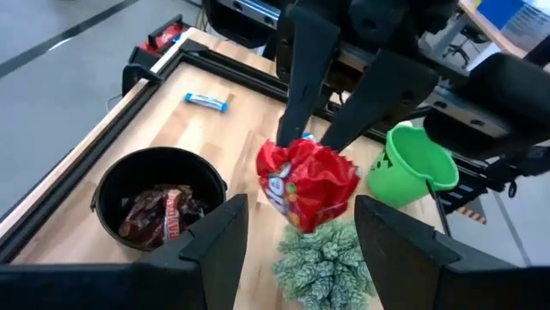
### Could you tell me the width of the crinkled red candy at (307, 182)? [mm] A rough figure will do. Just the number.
47

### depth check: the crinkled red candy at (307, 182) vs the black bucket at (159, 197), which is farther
black bucket

